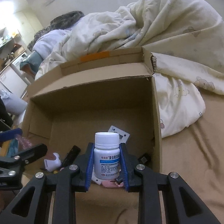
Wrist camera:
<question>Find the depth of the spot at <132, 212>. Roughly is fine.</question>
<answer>around 14 centimetres</answer>
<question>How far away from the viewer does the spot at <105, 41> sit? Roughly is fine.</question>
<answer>around 32 centimetres</answer>
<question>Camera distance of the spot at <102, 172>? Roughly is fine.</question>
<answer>around 10 centimetres</answer>
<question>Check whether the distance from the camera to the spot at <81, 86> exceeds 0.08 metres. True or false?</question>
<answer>true</answer>
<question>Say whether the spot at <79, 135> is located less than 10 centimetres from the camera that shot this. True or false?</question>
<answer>false</answer>
